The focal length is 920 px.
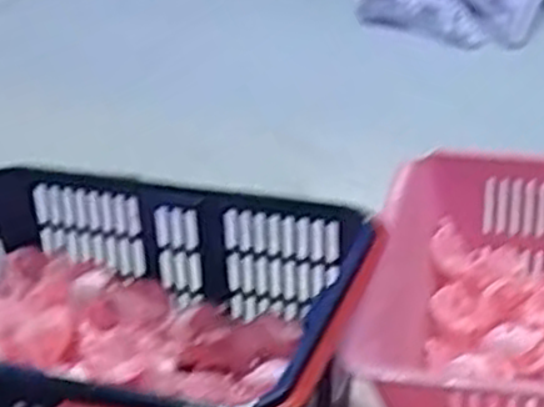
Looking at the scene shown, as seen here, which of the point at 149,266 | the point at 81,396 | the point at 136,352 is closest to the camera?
the point at 81,396

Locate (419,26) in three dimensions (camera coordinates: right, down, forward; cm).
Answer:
(17.1, -20.6, 106.8)

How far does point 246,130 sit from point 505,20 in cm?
68.6

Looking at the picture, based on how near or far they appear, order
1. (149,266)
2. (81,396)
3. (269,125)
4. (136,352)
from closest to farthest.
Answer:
1. (81,396)
2. (136,352)
3. (149,266)
4. (269,125)

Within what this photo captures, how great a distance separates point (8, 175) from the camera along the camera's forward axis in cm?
52.7

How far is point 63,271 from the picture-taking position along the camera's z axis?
0.516 metres

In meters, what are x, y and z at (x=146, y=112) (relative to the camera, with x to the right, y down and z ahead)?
(-0.190, -0.141, 1.491)

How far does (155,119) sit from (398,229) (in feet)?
3.374

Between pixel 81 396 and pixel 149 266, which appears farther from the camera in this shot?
pixel 149 266

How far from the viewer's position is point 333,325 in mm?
392

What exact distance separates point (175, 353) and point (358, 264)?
113mm

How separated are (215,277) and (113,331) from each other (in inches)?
2.41

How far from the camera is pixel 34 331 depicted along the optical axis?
0.464m

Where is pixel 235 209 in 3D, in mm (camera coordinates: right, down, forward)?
(-18, 3, 494)

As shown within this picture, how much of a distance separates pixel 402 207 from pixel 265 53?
1034 millimetres

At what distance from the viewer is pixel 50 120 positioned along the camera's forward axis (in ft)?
4.557

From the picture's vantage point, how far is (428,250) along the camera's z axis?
0.537m

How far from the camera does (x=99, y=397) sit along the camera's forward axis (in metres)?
0.365

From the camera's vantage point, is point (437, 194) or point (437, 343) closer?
point (437, 343)

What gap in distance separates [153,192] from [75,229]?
55mm

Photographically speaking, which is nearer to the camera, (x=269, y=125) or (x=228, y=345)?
(x=228, y=345)

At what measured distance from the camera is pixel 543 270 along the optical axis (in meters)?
0.545

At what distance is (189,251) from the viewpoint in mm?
509
